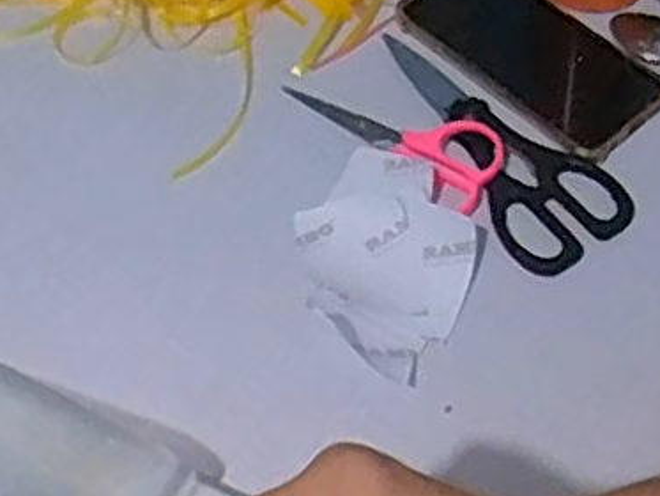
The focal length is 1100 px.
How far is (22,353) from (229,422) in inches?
4.60

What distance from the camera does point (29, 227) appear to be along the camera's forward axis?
65.1 centimetres

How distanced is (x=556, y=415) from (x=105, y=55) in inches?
13.79

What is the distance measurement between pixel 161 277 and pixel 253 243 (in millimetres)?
51

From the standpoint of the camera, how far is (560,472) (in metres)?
0.530

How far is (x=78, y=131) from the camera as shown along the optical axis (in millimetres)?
672

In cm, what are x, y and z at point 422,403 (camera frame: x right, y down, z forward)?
(4.6, 7.6, 54.7)

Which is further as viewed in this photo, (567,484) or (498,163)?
(498,163)

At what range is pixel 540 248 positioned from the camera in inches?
23.09

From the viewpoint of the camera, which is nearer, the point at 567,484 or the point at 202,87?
the point at 567,484

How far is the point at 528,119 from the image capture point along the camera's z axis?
2.082 ft

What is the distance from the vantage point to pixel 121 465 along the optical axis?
52.5cm

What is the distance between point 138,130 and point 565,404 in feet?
0.966

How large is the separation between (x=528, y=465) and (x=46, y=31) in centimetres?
40.3

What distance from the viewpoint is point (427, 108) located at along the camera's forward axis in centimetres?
63.9

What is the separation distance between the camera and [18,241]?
646 millimetres

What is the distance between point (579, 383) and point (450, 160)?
148mm

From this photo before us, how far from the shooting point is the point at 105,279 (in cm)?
61.9

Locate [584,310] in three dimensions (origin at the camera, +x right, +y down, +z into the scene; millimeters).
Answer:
(134, 34, 568)

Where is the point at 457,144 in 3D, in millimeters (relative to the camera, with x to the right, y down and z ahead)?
(73, -59, 623)
